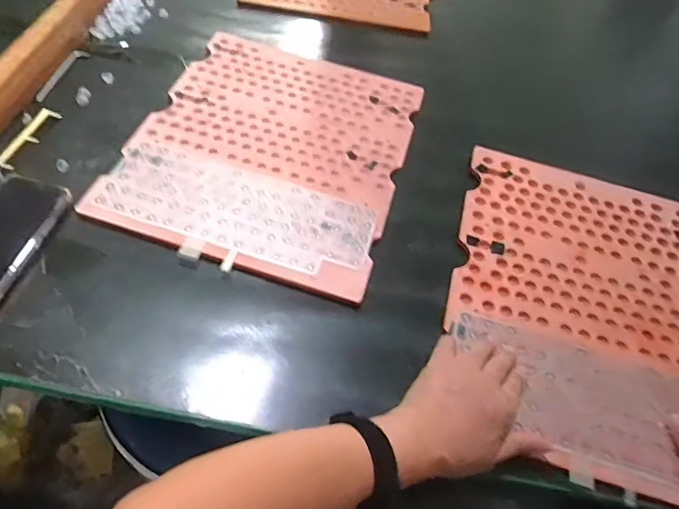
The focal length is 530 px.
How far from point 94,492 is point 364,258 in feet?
2.515

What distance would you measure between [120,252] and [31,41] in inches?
12.71

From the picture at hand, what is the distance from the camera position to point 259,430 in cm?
44.6

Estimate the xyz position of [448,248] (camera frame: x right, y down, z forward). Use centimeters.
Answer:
(11.7, -0.6, 58.2)

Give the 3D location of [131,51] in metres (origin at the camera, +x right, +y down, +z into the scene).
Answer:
(-0.289, -0.281, 0.720)

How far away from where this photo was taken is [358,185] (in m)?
0.621

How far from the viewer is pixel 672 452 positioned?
0.461m

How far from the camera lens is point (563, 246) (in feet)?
1.952

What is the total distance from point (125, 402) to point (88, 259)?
0.513ft

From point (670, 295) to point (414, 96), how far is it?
38.9cm

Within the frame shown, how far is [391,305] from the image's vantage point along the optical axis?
1.753ft

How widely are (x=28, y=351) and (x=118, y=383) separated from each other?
85 millimetres

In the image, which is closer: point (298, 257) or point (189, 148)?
point (298, 257)

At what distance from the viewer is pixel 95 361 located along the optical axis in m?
0.451

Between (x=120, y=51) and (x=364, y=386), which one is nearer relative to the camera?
(x=364, y=386)

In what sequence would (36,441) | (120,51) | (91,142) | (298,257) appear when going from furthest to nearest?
(36,441) → (120,51) → (91,142) → (298,257)

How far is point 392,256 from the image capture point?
22.33 inches

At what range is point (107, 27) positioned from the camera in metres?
0.744

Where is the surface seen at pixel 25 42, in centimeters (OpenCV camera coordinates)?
(-38.6, -25.9, 62.9)

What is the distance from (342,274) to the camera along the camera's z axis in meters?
0.540

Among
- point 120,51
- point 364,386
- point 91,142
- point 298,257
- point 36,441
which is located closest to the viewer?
point 364,386

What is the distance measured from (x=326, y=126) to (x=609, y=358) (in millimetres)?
413
